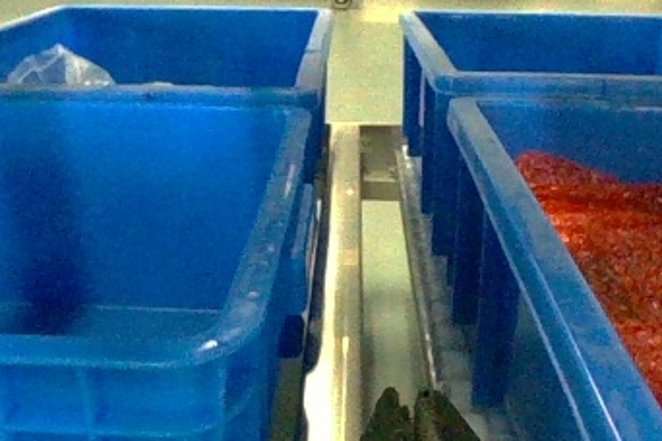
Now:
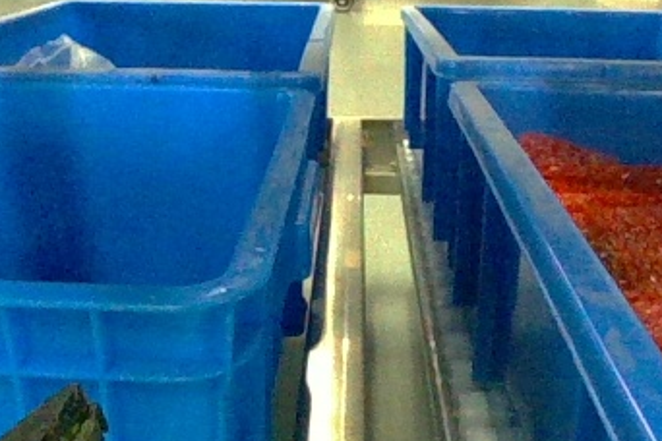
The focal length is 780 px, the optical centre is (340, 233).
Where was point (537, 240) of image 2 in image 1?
[536, 280]
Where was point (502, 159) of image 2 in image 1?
[500, 188]
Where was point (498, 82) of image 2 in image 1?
[497, 98]
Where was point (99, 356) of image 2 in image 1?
[88, 412]
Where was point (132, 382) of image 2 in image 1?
[122, 436]
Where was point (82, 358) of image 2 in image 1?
[70, 413]
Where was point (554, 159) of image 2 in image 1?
[555, 177]
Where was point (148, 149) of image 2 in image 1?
[142, 167]
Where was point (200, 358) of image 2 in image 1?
[191, 412]
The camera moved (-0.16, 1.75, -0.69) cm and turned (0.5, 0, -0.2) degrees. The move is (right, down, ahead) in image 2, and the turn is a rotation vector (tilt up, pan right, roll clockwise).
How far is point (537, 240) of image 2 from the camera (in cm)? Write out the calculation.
Match in image 1: (536, 280)
Lens distortion: small
Without the rotation = (536, 280) rotated by (-0.5, 0, 0.2) degrees = (536, 288)
Disparity in y = 288 - 240 = 48 px
Pixels from centre = 288 - 233 = 55 px
Depth = (focal length * move down - pixels from centre * move ahead) / disparity = (780 * 1.75 - 55 * (-0.69)) / 48 = (1365 - (-37.95)) / 48 = 1402.95 / 48 = 29.2 cm
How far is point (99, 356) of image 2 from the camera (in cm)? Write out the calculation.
Match in image 1: (88, 412)
Lens distortion: small
Without the rotation = (88, 412) rotated by (-0.5, 0, 0.2) degrees = (87, 418)
Disparity in y = 418 - 356 = 62 px
Pixels from centre = 418 - 233 = 185 px
Depth = (focal length * move down - pixels from centre * move ahead) / disparity = (780 * 1.75 - 185 * (-0.69)) / 62 = (1365 - (-127.65)) / 62 = 1492.65 / 62 = 24.1 cm
